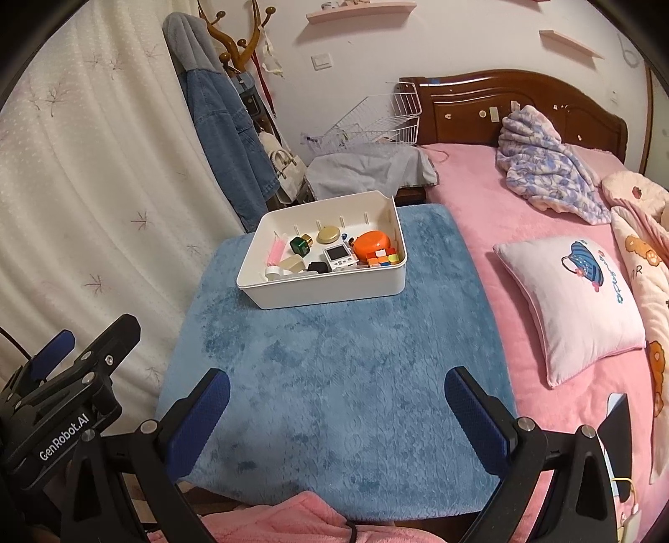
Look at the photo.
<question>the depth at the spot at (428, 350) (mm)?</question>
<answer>The camera is 376 mm from the spot at (428, 350).</answer>
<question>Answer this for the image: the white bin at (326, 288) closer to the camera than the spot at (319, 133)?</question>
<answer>Yes</answer>
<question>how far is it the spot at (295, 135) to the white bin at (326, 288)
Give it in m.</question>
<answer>Just about 0.934 m.</answer>
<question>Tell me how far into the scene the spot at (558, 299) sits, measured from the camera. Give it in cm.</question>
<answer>That's 39.6 cm.</answer>
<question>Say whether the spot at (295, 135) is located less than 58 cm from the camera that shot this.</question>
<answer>No</answer>
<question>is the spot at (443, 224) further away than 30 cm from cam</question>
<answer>Yes</answer>
